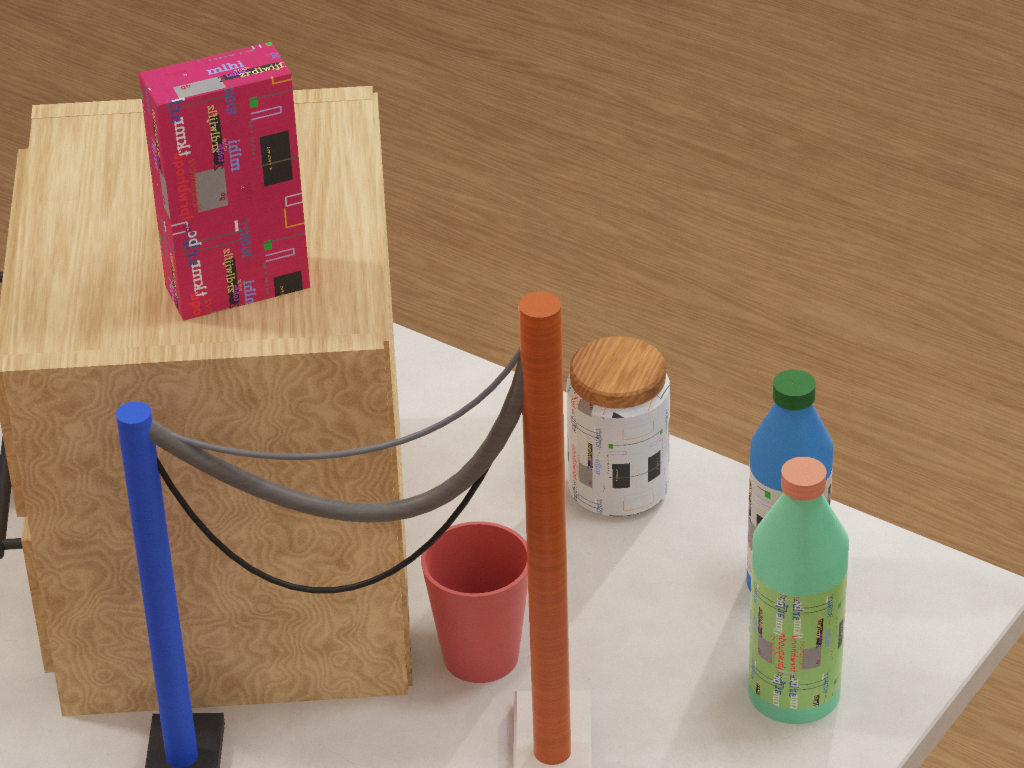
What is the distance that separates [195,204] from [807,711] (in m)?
0.57

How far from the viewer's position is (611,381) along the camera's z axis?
87.10 inches

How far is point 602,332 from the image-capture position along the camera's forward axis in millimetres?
3435

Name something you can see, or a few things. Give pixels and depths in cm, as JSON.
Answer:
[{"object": "jar", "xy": [618, 426], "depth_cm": 221.5}, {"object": "box", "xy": [226, 179], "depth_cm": 191.3}]

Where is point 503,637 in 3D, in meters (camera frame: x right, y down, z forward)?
(-0.006, 0.180, 2.116)

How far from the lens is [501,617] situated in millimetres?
2099

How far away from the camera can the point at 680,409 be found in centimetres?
332.4

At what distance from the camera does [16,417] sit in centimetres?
195.6

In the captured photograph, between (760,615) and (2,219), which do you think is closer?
(760,615)

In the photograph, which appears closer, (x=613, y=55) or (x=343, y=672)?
(x=343, y=672)

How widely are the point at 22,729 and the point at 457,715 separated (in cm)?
31.0

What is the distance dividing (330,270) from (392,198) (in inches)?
65.10

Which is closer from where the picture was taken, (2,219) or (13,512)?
(13,512)

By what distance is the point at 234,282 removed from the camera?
1965mm

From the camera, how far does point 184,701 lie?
203.3 cm

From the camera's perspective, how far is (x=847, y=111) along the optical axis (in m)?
3.77

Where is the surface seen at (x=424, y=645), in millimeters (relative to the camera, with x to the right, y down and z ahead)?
(-64, 191, 2177)

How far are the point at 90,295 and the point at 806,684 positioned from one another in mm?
564
